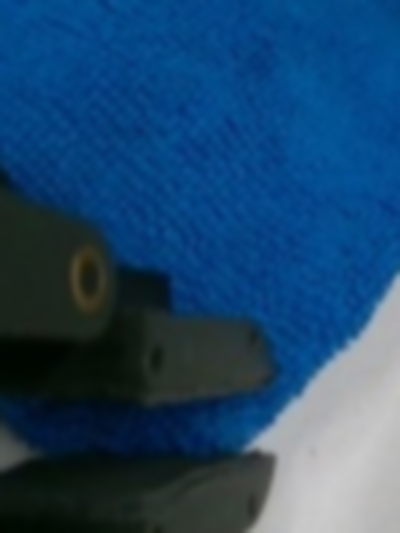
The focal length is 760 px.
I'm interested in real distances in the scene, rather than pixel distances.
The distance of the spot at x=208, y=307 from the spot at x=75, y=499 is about 1.3 in.
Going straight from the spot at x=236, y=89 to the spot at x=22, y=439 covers 2.4 in.
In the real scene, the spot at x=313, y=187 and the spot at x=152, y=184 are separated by 1.1 in, point to point.
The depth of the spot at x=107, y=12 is 4.4 in.
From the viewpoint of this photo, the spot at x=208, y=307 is 3.9 in away.
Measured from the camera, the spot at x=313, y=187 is 4.6 in away.
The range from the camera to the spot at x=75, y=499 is 2.9 in.
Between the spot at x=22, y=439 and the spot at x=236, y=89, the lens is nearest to the spot at x=22, y=439.
